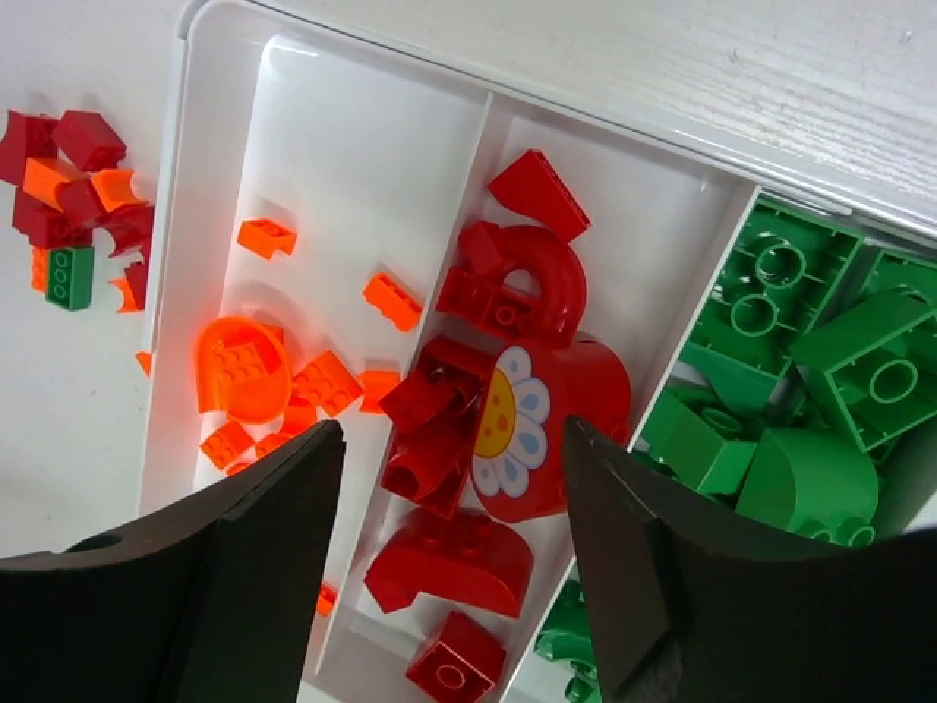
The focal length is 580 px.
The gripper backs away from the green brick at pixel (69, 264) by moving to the right.
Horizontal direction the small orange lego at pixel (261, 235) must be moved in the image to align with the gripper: right.
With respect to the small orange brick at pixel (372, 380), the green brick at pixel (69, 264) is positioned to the left in the frame.
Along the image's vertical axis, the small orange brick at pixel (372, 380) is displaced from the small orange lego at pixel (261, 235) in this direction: down.
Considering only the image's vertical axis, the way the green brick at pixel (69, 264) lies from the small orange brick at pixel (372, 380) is up.
